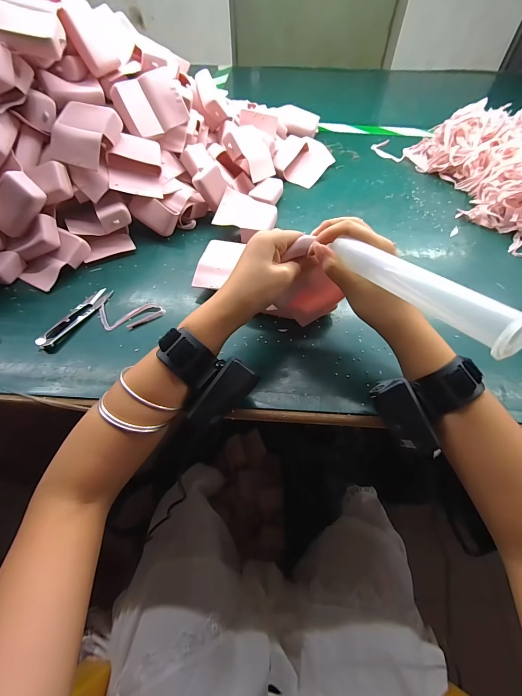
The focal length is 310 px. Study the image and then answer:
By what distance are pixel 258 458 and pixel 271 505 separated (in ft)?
0.32

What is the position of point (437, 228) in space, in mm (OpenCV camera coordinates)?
(276, -187, 489)

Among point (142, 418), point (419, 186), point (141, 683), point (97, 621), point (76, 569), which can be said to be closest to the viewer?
point (76, 569)

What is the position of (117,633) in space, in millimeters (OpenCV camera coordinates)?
(-185, 367, 402)

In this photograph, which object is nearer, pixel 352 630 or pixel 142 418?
pixel 142 418

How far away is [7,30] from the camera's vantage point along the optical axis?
13.50 inches

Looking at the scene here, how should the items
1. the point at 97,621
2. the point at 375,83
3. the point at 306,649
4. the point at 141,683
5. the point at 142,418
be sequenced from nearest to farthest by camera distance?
the point at 142,418 → the point at 141,683 → the point at 306,649 → the point at 97,621 → the point at 375,83

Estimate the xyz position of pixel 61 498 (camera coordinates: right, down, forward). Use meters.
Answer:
(-0.149, 0.112, 0.233)

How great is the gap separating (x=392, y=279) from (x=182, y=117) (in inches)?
16.24

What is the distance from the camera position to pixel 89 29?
39.8 cm

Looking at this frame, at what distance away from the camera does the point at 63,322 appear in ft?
1.18

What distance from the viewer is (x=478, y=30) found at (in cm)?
126.1

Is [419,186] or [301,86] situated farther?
[301,86]

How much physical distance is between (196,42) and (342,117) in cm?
77.8

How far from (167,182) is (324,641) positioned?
2.178 feet

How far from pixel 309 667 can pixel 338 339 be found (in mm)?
418

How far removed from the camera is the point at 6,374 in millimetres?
319

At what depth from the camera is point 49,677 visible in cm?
16.8

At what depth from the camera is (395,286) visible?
0.25m

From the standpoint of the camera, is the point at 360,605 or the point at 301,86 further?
the point at 301,86

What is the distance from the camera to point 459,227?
1.604ft

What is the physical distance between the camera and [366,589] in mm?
426

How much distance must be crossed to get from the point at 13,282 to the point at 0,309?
4.4 cm
